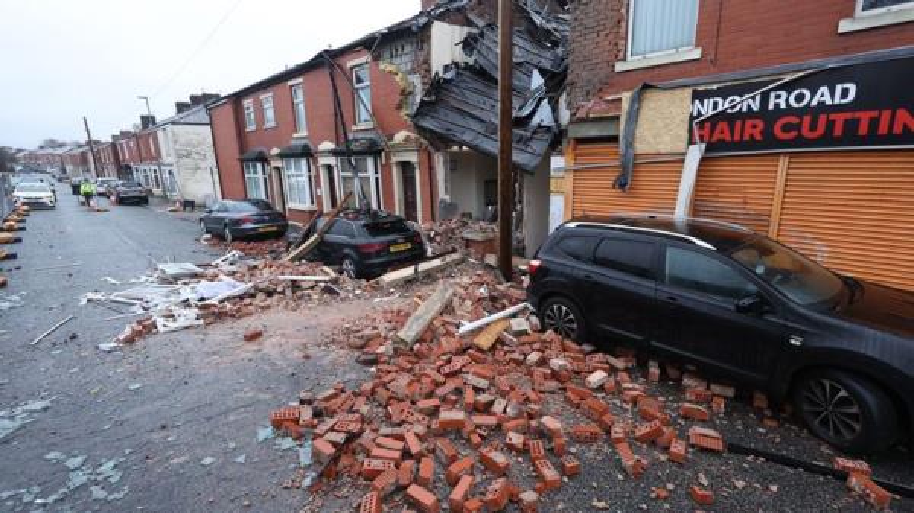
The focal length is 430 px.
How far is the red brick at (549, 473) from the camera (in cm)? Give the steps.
Endpoints: (536, 459), (557, 488)
True size ~ 26.9 cm
Apparent size = sqrt((557 - 536)**2 + (488 - 459)**2) = 36 px
Depth = focal length * true size / apparent size = 430 * 26.9 / 36 = 321.3 cm
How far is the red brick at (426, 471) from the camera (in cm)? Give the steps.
Endpoints: (428, 456), (423, 485)
True size ~ 23.1 cm
Apparent size = sqrt((428 - 423)**2 + (485 - 456)**2) = 29 px
Depth = focal length * true size / apparent size = 430 * 23.1 / 29 = 342.5 cm
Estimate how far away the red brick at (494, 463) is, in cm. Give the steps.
Endpoints: (480, 451), (509, 470)
True size ~ 27.1 cm
Apparent size = sqrt((509 - 480)**2 + (470 - 451)**2) = 35 px
Depth = focal length * true size / apparent size = 430 * 27.1 / 35 = 332.9 cm
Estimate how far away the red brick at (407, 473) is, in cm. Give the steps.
Endpoints: (407, 459), (406, 487)
True size ~ 21.2 cm
Apparent size = sqrt((407 - 406)**2 + (487 - 459)**2) = 28 px
Depth = focal length * true size / apparent size = 430 * 21.2 / 28 = 325.6 cm
